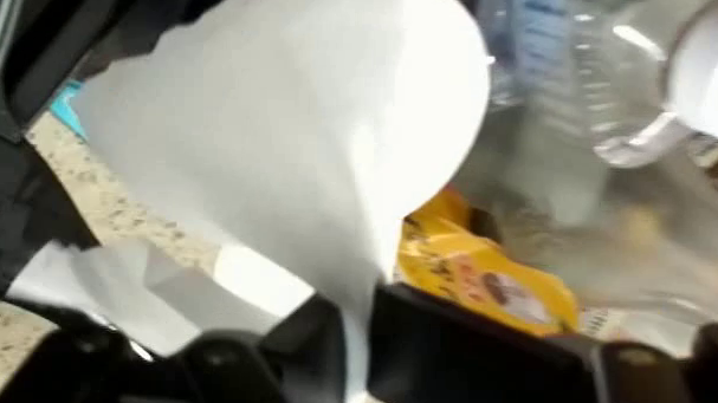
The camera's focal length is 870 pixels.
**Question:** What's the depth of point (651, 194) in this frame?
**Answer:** 37.8 centimeters.

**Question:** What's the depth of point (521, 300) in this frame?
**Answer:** 36.8 centimeters.

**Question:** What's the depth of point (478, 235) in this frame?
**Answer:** 36.5 centimeters.

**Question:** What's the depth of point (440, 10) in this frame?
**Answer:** 28.6 centimeters.

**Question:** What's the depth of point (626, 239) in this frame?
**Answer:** 37.8 centimeters.

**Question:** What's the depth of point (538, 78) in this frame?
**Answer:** 32.1 centimeters.

